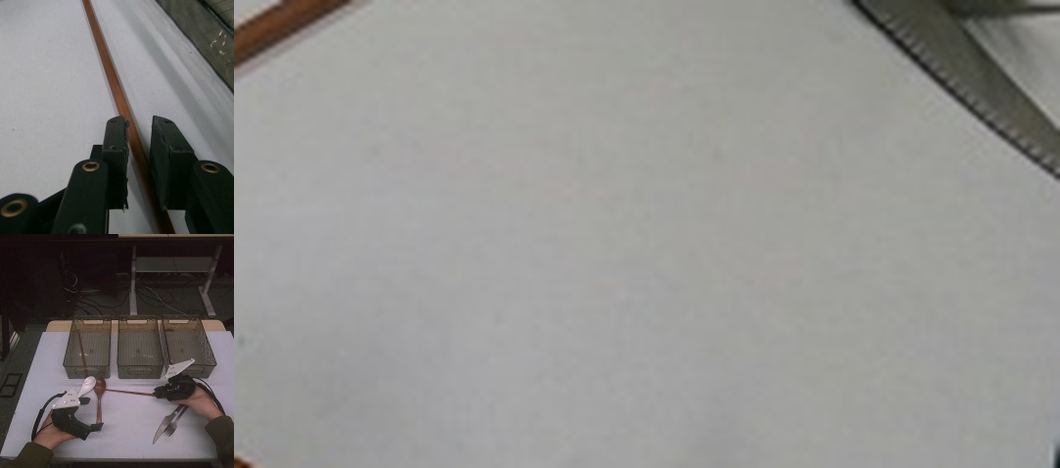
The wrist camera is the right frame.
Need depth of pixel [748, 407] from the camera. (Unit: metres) 0.174 m
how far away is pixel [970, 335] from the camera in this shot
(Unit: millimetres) 201 mm
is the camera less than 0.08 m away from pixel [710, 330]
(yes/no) no
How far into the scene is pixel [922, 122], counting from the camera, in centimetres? 24.6 cm
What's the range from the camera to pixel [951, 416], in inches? 7.3 in
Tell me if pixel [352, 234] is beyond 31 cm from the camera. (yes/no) no
